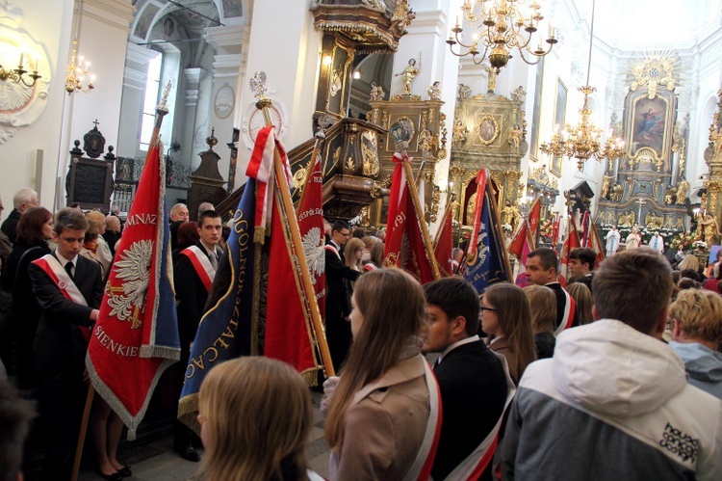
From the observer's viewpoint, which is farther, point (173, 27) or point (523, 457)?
point (173, 27)

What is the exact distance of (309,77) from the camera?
41.2 feet

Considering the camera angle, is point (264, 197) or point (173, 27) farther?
point (173, 27)

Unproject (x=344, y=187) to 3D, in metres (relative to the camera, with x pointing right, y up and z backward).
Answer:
(-0.29, 0.92, -10.90)

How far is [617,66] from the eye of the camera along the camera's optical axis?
37.0 meters

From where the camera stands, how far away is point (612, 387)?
1.73m

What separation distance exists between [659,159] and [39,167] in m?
34.2

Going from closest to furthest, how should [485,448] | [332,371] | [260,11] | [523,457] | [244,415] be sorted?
[244,415], [523,457], [485,448], [332,371], [260,11]

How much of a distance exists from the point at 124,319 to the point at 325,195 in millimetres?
7311

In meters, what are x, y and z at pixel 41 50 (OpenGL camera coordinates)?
(-4.03, 2.39, -7.93)

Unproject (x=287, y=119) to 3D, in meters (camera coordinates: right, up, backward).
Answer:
(-1.44, 2.37, -12.25)

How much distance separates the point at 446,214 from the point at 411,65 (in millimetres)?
10802

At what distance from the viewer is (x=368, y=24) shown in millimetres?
12211

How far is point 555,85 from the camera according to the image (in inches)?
1115

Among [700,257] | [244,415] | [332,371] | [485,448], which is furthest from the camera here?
[700,257]

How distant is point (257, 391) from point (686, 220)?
36.9 metres

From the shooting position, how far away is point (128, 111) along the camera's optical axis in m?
20.2

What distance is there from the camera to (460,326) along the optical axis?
2480mm

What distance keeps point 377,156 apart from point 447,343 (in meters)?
9.51

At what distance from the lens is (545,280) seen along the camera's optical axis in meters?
4.61

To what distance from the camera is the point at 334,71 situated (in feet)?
42.7

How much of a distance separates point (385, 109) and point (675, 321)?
1459cm
